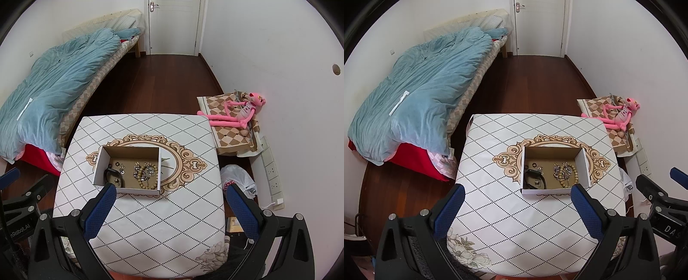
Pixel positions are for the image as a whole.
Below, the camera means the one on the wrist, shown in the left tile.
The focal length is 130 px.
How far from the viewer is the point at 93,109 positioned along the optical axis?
3.796 feet

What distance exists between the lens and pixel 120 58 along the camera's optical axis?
3.435ft

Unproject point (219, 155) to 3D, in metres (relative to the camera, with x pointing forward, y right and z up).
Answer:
(0.891, 0.344, -0.065)

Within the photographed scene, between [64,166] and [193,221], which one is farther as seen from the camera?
[64,166]

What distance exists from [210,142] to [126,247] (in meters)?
0.437

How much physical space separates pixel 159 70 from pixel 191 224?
179.8 cm

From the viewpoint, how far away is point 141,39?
5.435 feet

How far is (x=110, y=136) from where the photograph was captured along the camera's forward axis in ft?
1.495

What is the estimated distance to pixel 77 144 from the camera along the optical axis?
0.432 m

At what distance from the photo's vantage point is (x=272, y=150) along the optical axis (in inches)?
23.04

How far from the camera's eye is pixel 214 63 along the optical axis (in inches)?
54.86

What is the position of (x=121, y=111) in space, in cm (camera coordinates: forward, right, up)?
(114.3, -45.6, 31.7)

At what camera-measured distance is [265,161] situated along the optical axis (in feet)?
2.101

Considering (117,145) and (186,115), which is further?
(186,115)

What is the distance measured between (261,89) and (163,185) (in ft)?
2.595

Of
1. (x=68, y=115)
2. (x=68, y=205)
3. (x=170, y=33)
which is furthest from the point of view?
(x=170, y=33)

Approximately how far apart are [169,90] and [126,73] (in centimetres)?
75.3

